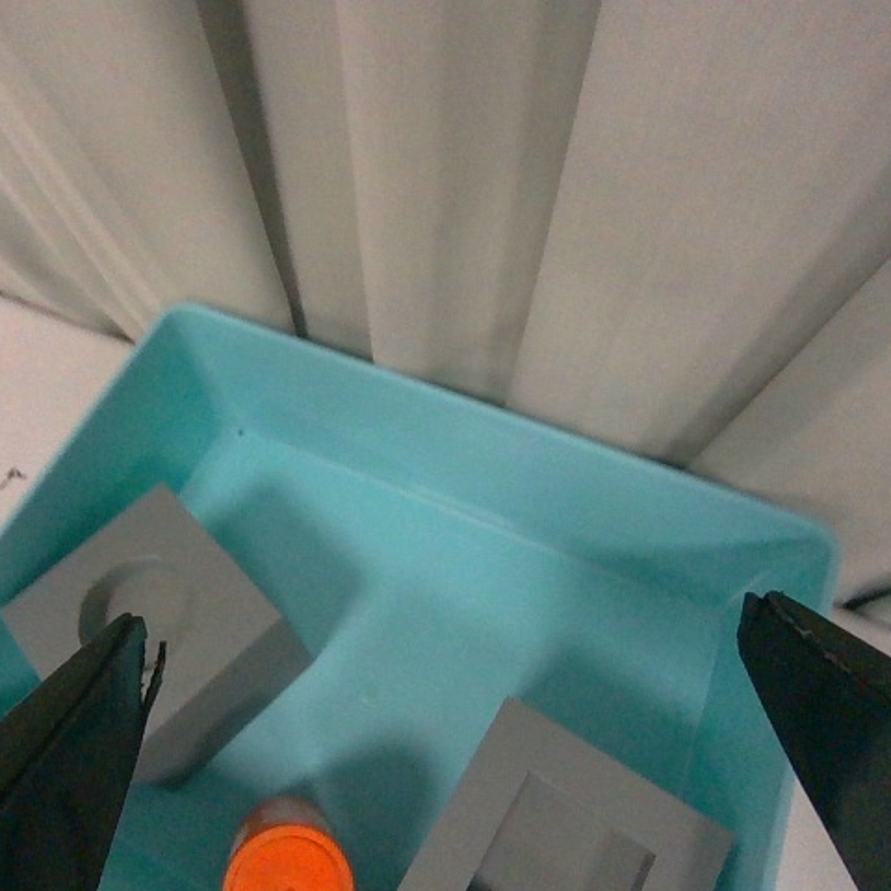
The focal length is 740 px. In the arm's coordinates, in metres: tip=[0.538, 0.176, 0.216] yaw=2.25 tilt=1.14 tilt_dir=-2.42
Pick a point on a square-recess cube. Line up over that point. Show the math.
Square-recess cube: pixel (568, 817)
Where the gripper would land: (416, 834)
Offset right in the picture ≈ 0.055 m
Offset up in the picture ≈ 0.007 m
Picture right, in the arm's axes = (cos(yaw), sin(yaw)) = (cos(2.25), sin(2.25)) = (-0.628, 0.778)
Picture up, in the arm's axes = (-sin(yaw), cos(yaw)) = (-0.778, -0.628)
Move = offset right × picture right + offset up × picture up = 0.055 × (-0.628, 0.778) + 0.007 × (-0.778, -0.628) = (-0.040, 0.038) m
New position = tip + move = (0.538, 0.176) + (-0.040, 0.038) = (0.498, 0.214) m
Distance to move = √((-0.040)² + 0.038²) = 0.055 m
Lined up to begin with (within 0.02 m)? 0.055 ≥ 0.02, so no
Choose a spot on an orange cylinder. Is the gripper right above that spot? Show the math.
Orange cylinder: pixel (284, 856)
Where the gripper would land: (416, 834)
Offset right in the picture ≈ -0.048 m
Offset up in the picture ≈ -0.007 m
Picture right, in the arm's axes = (cos(yaw), sin(yaw)) = (cos(2.25), sin(2.25)) = (-0.628, 0.778)
Picture up, in the arm's axes = (-sin(yaw), cos(yaw)) = (-0.778, -0.628)
Move = offset right × picture right + offset up × picture up = -0.048 × (-0.628, 0.778) + (-0.007) × (-0.778, -0.628) = (0.036, -0.033) m
New position = tip + move = (0.538, 0.176) + (0.036, -0.033) = (0.574, 0.143) m
Distance to move = √(0.036² + (-0.033)²) = 0.049 m
Lined up (within 0.02 m)? 0.049 ≥ 0.02, so no
